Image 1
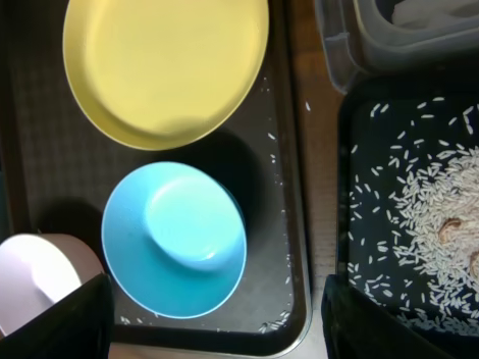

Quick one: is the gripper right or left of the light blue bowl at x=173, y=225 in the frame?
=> Right
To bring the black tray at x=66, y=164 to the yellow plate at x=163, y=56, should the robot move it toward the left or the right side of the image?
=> Right
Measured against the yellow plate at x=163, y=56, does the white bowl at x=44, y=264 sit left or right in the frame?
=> Left
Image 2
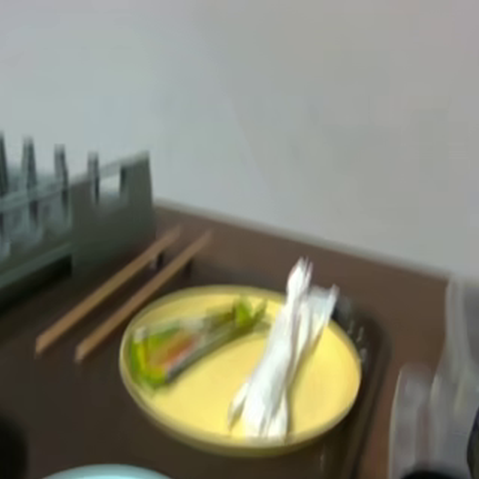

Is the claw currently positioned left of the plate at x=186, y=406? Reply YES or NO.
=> NO
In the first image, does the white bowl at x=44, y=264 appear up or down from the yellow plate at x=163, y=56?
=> Down
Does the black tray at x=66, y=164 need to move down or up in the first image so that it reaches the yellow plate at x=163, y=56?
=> Up
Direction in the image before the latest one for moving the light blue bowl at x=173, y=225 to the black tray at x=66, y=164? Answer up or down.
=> Up
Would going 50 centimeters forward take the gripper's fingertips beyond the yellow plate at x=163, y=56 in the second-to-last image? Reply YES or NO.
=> YES
